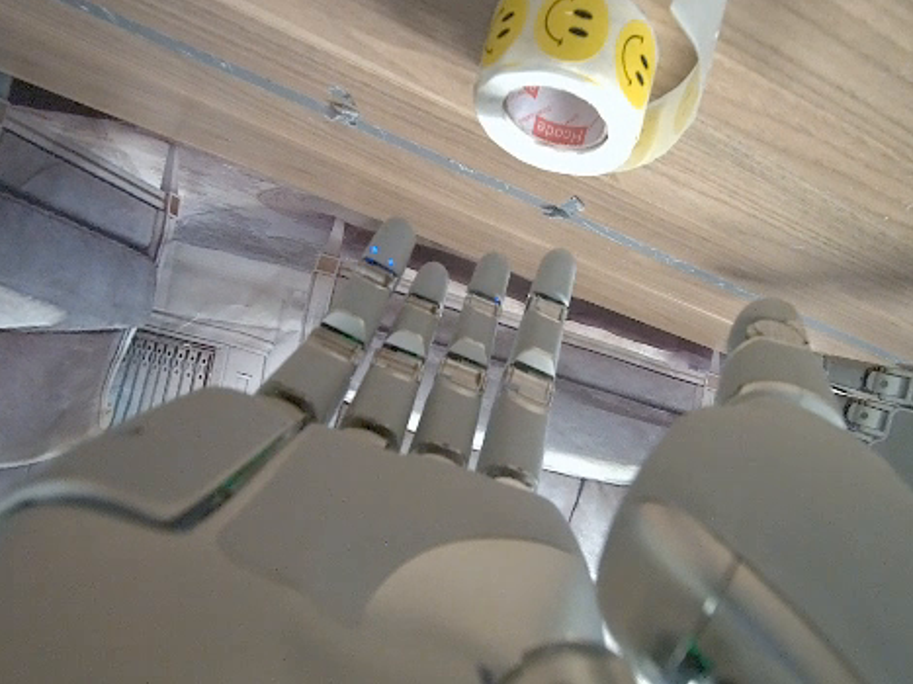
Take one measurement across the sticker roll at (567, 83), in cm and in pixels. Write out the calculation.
True size: about 8.6 cm
Opposite edges: (478, 83), (706, 83)
Apparent size = 706 - 478 = 228 px
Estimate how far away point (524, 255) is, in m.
0.499
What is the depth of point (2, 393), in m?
0.496
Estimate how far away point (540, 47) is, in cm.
14.2
